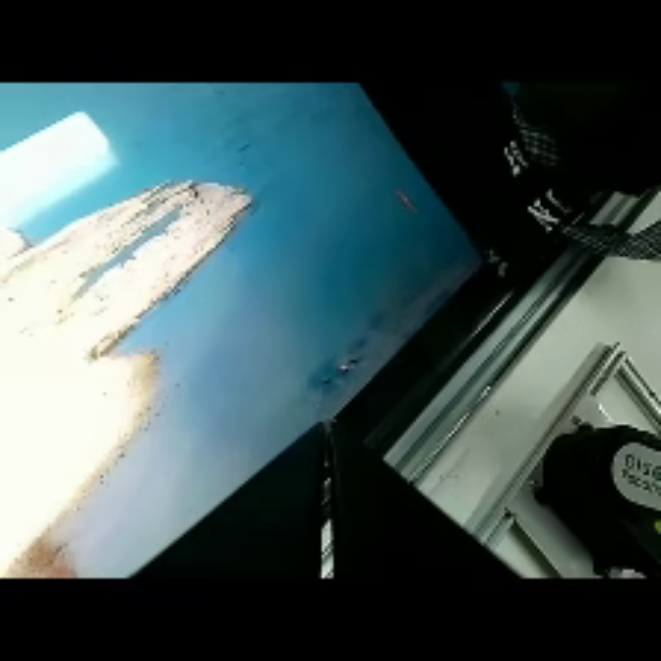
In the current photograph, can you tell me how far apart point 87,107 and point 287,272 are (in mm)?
224

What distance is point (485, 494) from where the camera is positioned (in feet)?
2.237

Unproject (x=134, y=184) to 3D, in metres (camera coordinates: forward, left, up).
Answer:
(0.609, 0.150, 0.136)

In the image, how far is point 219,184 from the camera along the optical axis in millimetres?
647

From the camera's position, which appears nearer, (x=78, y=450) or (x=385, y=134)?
(x=78, y=450)

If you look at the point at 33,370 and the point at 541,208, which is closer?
the point at 33,370

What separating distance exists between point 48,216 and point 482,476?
458 millimetres

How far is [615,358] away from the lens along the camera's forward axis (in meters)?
0.801

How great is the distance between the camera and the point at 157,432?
56.5 cm

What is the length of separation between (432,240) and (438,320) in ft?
0.285

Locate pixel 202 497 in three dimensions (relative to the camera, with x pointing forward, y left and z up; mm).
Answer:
(569, 85, -125)

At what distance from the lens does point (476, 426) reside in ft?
2.293

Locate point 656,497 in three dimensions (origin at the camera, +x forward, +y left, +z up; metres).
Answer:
(0.662, -0.325, -0.145)

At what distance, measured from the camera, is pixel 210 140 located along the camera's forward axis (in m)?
0.653

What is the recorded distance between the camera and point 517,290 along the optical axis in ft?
2.537

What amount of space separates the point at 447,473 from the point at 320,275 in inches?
8.68

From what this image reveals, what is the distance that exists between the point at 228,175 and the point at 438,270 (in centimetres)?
23.8

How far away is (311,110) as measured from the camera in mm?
713

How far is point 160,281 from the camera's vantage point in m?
0.598

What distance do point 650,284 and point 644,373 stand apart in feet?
0.385

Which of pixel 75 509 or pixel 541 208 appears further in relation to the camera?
pixel 541 208
